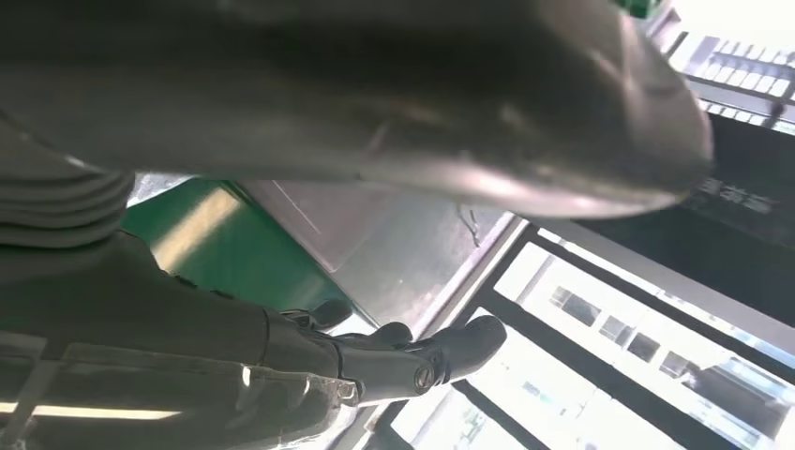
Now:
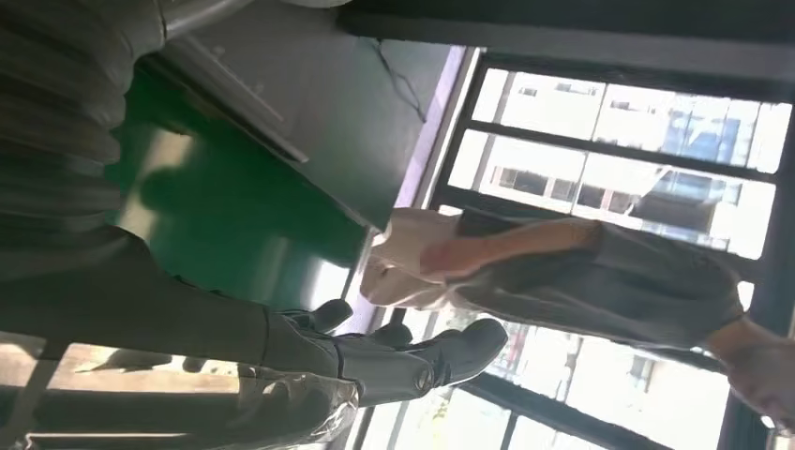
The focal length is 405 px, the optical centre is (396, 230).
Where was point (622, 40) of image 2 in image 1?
[687, 280]
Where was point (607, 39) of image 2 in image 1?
[670, 273]
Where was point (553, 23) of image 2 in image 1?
[615, 235]
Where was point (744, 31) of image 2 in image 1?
out of view
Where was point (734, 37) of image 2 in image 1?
out of view
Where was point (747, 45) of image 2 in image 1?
out of view
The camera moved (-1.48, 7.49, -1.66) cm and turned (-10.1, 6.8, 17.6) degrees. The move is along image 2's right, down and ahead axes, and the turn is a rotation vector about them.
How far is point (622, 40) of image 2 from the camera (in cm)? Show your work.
Match in image 1: (687, 280)
Lens distortion: small
Corrected for the turn = (687, 280) rotated by (10.1, -6.8, -17.6) degrees = (614, 131)
Shift in y = 131 − 40 = 91 px
Pixels from centre = 131 − 230 = -99 px
Depth = (focal length × move down − pixels from centre × move ahead) / shift = (405 × 7.49 − (-99) × (-1.66)) / 91 = (3033.45 − 164.34) / 91 = 2869.11 / 91 = 31.5 cm
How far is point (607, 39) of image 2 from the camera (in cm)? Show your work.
Match in image 1: (670, 273)
Lens distortion: small
Corrected for the turn = (670, 273) rotated by (10.1, -6.8, -17.6) degrees = (598, 129)
Shift in y = 129 − 39 = 90 px
Pixels from centre = 129 − 230 = -101 px
Depth = (focal length × move down − pixels from centre × move ahead) / shift = (405 × 7.49 − (-101) × (-1.66)) / 90 = (3033.45 − 167.66) / 90 = 2865.79 / 90 = 31.8 cm
